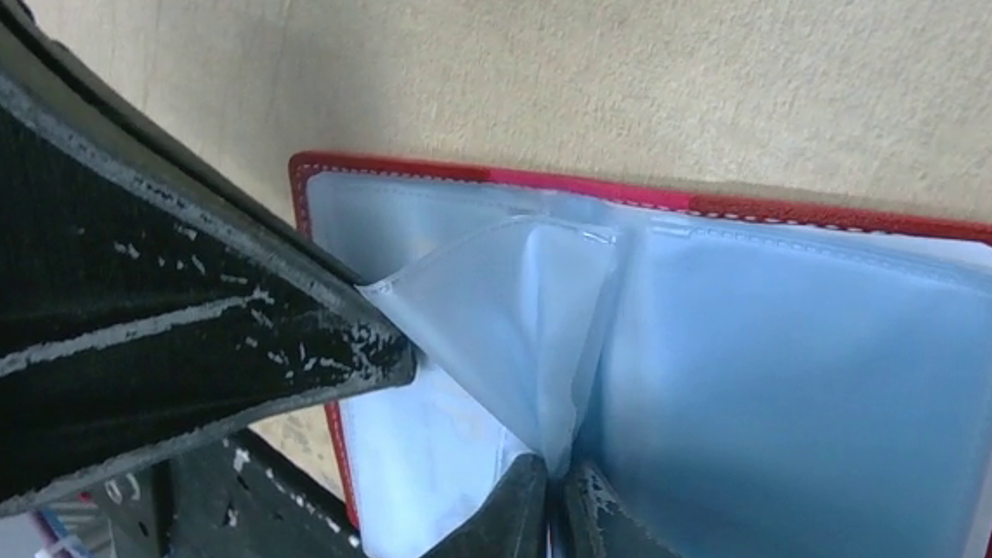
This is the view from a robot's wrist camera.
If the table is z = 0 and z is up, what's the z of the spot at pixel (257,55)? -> 0.000 m
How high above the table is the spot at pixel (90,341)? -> 0.063 m
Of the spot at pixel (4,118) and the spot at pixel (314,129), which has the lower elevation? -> the spot at pixel (314,129)
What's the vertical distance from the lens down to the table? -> 0.112 m
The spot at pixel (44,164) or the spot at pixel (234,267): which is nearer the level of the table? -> the spot at pixel (234,267)
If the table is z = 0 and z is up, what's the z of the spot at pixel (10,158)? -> 0.070 m
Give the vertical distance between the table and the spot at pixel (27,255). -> 0.069 m
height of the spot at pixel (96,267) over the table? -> 0.061 m
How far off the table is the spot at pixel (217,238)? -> 0.046 m
